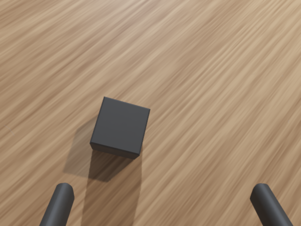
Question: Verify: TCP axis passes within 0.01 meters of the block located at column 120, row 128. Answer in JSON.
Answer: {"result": false}

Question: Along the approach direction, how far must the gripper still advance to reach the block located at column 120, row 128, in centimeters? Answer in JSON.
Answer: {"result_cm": 5.0}

